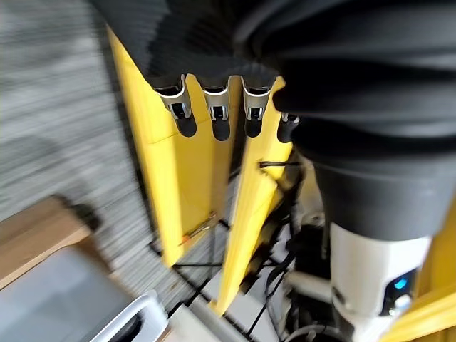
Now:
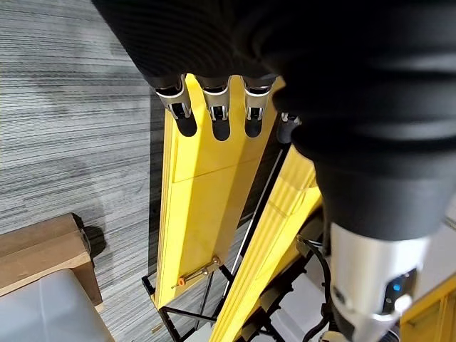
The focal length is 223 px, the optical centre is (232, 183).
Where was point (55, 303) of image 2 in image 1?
[66, 276]
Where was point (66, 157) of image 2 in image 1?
[30, 136]
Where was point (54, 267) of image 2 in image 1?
[56, 245]
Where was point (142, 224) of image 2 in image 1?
[133, 194]
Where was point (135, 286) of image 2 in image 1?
[143, 252]
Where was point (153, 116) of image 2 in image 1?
[111, 75]
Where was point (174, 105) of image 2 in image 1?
on the gripper
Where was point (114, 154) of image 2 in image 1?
[80, 124]
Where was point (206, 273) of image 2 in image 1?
[208, 228]
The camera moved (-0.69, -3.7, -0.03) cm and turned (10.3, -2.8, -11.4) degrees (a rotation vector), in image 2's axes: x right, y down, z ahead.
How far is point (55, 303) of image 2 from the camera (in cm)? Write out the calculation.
In image 1: (66, 276)
Lens distortion: small
Corrected for the turn = (66, 276) rotated by (-10.3, 2.8, 11.4) degrees = (50, 286)
Parallax in y = 286 - 303 = -17 px
Pixels from centre = 286 - 183 = 103 px
Depth = (focal length * move down - pixels from centre * move ahead) / parallax = (223 * (-3.7) - 103 * (-0.03)) / (-17) = (-825.1 - (-3.09)) / (-17) = -822.01 / (-17) = 48.4 cm
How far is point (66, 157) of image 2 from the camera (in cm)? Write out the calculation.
In image 1: (30, 136)
Lens distortion: small
Corrected for the turn = (30, 136) rotated by (-10.3, 2.8, 11.4) degrees = (64, 143)
Parallax in y = 143 - 157 = -14 px
Pixels from centre = 143 - 183 = -40 px
Depth = (focal length * move down - pixels from centre * move ahead) / parallax = (223 * (-3.7) - (-40) * (-0.03)) / (-14) = (-825.1 - 1.2) / (-14) = -826.3 / (-14) = 59.0 cm
